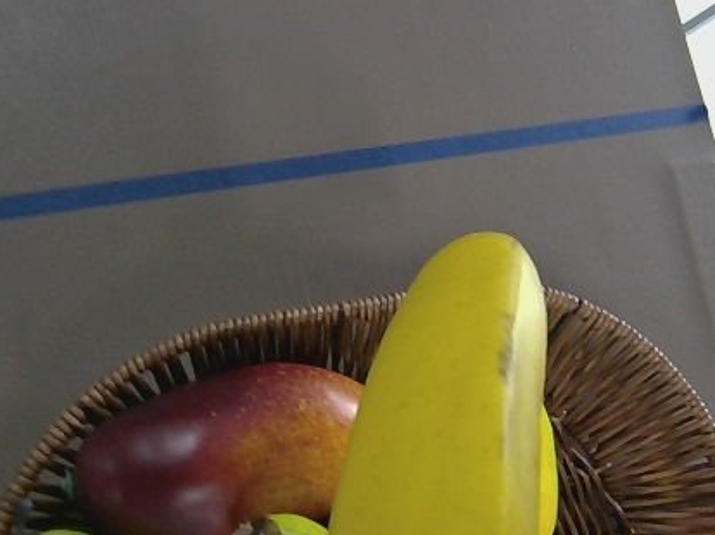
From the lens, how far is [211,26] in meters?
0.402

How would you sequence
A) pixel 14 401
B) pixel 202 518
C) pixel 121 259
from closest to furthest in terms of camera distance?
1. pixel 202 518
2. pixel 14 401
3. pixel 121 259

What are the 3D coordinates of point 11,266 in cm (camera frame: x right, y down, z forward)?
(-15.4, 0.0, 35.4)

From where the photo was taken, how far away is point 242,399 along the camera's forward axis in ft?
0.944

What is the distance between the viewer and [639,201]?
42.8cm

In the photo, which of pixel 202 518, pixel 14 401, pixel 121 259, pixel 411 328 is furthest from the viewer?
pixel 121 259

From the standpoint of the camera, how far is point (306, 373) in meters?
0.303

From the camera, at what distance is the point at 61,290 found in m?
0.356

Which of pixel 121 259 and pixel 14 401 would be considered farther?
pixel 121 259

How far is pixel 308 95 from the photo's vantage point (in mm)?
404

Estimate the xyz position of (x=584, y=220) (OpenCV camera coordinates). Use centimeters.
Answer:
(11.9, -2.5, 41.8)

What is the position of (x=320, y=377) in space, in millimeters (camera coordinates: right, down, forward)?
(-14, 42, 303)

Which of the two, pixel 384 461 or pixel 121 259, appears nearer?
pixel 384 461

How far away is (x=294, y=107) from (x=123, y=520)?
0.708 ft

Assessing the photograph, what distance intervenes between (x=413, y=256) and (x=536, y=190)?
7.8cm

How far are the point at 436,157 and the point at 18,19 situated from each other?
0.704 feet

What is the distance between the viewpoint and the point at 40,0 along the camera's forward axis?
386mm

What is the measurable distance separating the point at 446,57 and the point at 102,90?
0.582 ft

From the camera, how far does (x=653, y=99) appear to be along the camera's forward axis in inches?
17.56

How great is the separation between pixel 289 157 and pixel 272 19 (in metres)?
0.076

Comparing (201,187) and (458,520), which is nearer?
(458,520)

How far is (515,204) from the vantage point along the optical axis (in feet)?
1.354

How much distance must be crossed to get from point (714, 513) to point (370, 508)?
0.266 metres
